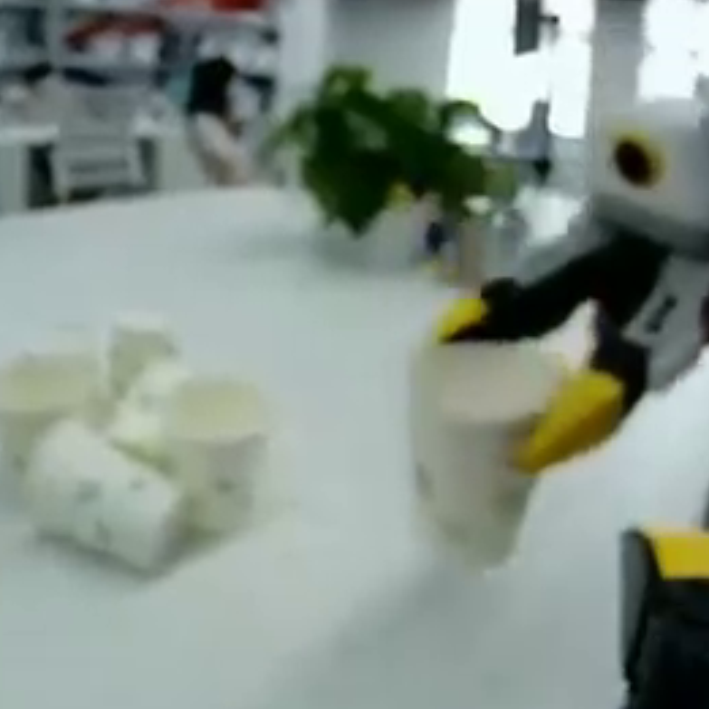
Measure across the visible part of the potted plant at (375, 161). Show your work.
True size ≈ 24.7 cm
Edge pixels: (322, 215), (435, 102)
Size in the image = √((435 - 322)² + (215 - 102)²) = 160 px
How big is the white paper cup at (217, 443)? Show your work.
True size ≈ 9.6 cm
Edge pixels: (217, 378), (217, 531)
Size in the image = 531 - 378 = 153 px
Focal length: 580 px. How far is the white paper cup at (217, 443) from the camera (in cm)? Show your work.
Depth = focal length · true size / size in the image = 580 · 9.6 / 153 = 36.4 cm
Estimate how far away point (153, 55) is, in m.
5.32
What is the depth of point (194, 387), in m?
0.36
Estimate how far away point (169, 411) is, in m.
0.33
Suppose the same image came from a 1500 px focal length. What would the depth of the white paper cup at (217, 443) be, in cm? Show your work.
Depth = focal length · true size / size in the image = 1500 · 9.6 / 153 = 94.1 cm
